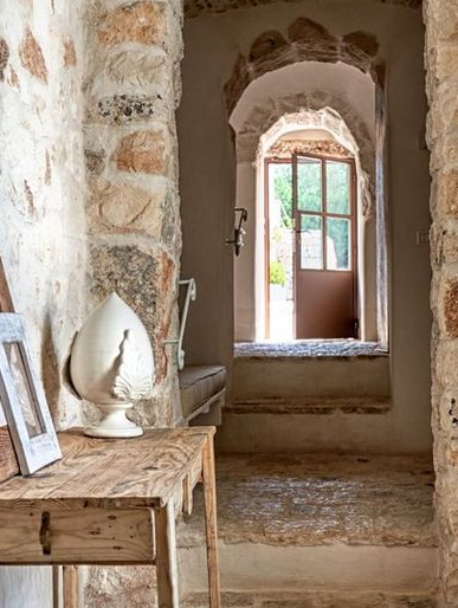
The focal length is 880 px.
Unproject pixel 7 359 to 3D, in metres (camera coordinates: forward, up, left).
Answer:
(1.60, -0.10, 0.40)

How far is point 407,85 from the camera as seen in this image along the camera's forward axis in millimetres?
4269

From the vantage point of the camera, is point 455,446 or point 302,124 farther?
point 302,124

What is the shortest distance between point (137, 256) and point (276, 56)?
241 cm

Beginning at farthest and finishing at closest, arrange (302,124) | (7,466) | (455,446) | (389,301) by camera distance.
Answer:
(302,124) > (389,301) > (455,446) > (7,466)

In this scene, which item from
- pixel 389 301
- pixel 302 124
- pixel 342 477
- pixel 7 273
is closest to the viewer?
pixel 7 273

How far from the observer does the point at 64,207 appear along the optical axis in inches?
94.6

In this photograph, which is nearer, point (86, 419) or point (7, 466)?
point (7, 466)

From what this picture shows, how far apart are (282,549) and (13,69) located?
5.29 feet

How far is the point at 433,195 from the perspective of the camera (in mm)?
2604

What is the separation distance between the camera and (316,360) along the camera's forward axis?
4850mm

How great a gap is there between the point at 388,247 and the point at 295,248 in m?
2.66

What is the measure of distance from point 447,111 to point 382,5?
6.40 ft

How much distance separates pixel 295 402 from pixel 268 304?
2.89 m

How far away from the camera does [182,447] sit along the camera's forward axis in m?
1.84

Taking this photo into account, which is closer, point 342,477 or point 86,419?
point 86,419

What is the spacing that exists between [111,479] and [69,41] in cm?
142

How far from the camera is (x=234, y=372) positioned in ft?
15.9

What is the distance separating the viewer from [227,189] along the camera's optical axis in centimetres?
479

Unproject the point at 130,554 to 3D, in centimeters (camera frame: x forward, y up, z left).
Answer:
(137, -39, 15)

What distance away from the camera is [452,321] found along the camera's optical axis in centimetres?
251

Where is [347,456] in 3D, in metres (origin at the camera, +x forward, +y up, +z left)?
(4.14, -0.73, -0.57)

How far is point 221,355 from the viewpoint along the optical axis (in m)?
4.66
